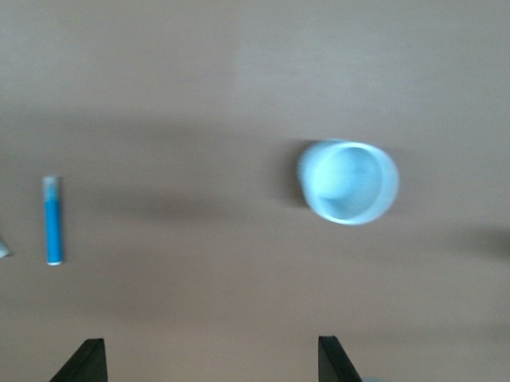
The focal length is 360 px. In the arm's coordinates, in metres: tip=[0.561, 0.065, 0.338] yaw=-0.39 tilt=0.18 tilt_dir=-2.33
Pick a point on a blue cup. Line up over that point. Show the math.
Blue cup: at (350, 183)
Going straight down, the gripper lands at: (242, 186)
Offset right in the image ≈ 0.141 m
Offset up in the image ≈ 0.007 m
Image right, in the arm's axes = (cos(yaw), sin(yaw)) = (cos(-0.39), sin(-0.39)) = (0.925, -0.380)
Image up, in the arm's axes = (-sin(yaw), cos(yaw)) = (0.380, 0.925)
Move = offset right * image right + offset up * image up = 0.141 * (0.925, -0.380) + 0.007 * (0.380, 0.925) = (0.133, -0.047) m
Goal = tip + move = (0.561, 0.065) + (0.133, -0.047) = (0.694, 0.018) m
Length of the move = sqrt(0.133^2 + (-0.047)^2) = 0.141 m
Lined up before the move (within 0.02 m)? 0.141 >= 0.02, so no
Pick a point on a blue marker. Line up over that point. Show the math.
Blue marker: at (53, 221)
Going straight down, the gripper lands at: (242, 186)
Offset right in the image ≈ -0.264 m
Offset up in the image ≈ -0.048 m
Image right, in the arm's axes = (cos(yaw), sin(yaw)) = (cos(-0.39), sin(-0.39)) = (0.925, -0.380)
Image up, in the arm's axes = (-sin(yaw), cos(yaw)) = (0.380, 0.925)
Move = offset right * image right + offset up * image up = -0.264 * (0.925, -0.380) + (-0.048) * (0.380, 0.925) = (-0.262, 0.056) m
Goal = tip + move = (0.561, 0.065) + (-0.262, 0.056) = (0.299, 0.121) m
Length of the move = sqrt((-0.262)^2 + 0.056^2) = 0.268 m
Lined up before the move (within 0.02 m)? 0.268 >= 0.02, so no
